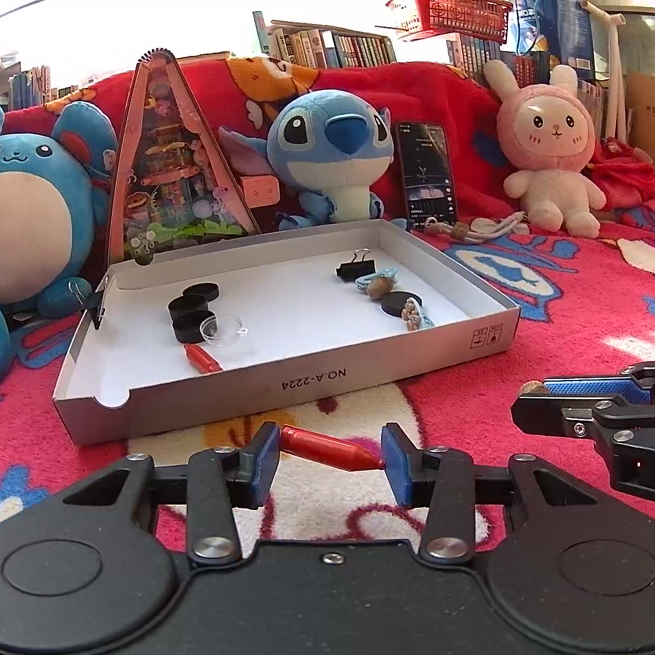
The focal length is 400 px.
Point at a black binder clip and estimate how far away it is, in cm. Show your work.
Location: (357, 268)
Edge pixels: (336, 273), (372, 259)
Apparent span = sqrt((372 - 336)^2 + (273 - 259)^2) = 39 px
True span: about 3.7 cm
Depth = focal length * true span / apparent span = 400 * 3.7 / 39 = 37.9 cm
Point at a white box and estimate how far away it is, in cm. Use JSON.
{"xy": [153, 393], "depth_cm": 19.2}
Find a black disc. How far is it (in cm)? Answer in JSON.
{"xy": [393, 301], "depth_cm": 32.5}
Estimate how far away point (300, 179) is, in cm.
41.5
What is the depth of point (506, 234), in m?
0.492
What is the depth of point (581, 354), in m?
0.267
